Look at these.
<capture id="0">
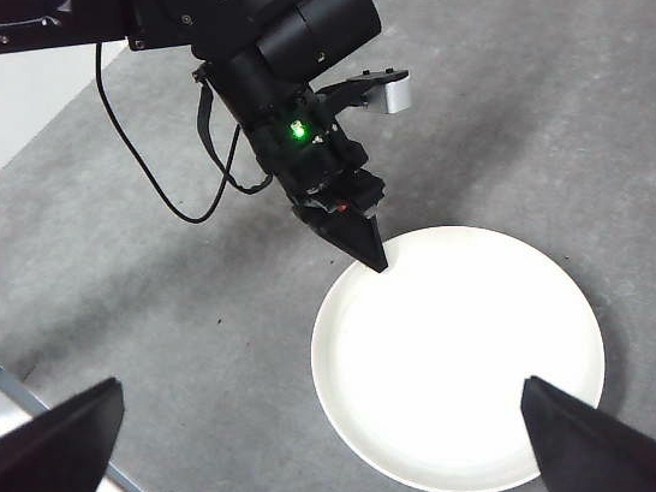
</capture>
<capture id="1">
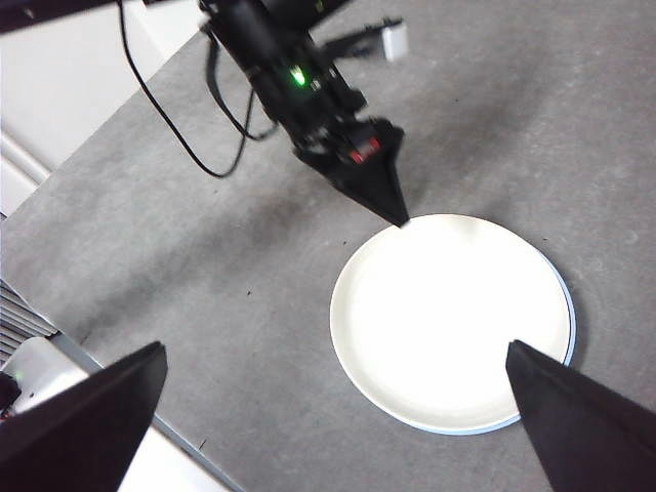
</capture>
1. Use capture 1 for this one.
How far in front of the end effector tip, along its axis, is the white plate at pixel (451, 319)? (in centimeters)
26.7 cm
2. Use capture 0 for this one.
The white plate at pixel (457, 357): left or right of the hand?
Right
